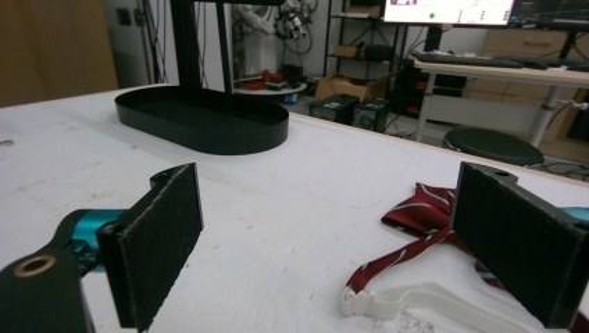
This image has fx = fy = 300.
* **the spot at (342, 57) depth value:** 3.13 m
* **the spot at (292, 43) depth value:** 3.54 m
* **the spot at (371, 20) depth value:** 3.04 m
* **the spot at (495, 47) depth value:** 2.00 m
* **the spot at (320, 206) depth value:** 0.28 m
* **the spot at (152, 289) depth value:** 0.07 m
